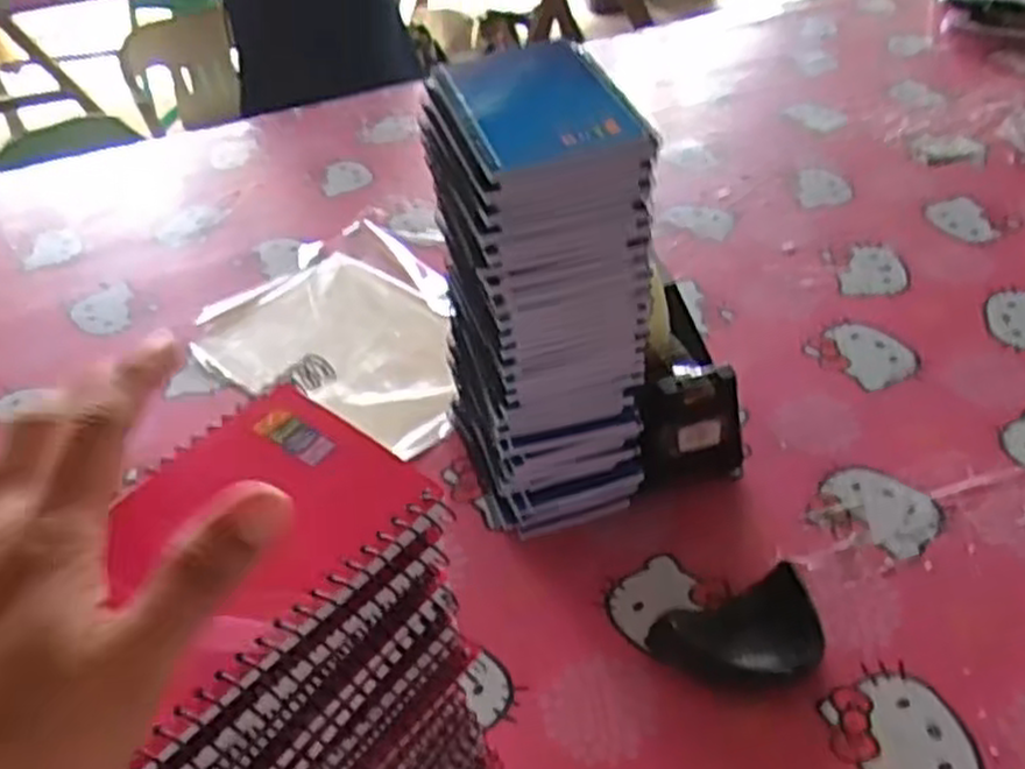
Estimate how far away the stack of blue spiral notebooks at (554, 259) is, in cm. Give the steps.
Opposite edges: (529, 46), (585, 521)
True size ≈ 30.4 cm
Size in the image = √((585 − 529)² + (521 − 46)²) = 478 px
Focal length ≈ 880 px
Depth = focal length × true size / size in the image = 880 × 30.4 / 478 = 56.0 cm
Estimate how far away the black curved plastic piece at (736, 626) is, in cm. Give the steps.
Opposite edges: (654, 656), (807, 589)
True size ≈ 10.0 cm
Size in the image = √((807 − 654)² + (656 − 589)²) = 167 px
Depth = focal length × true size / size in the image = 880 × 10.0 / 167 = 52.7 cm
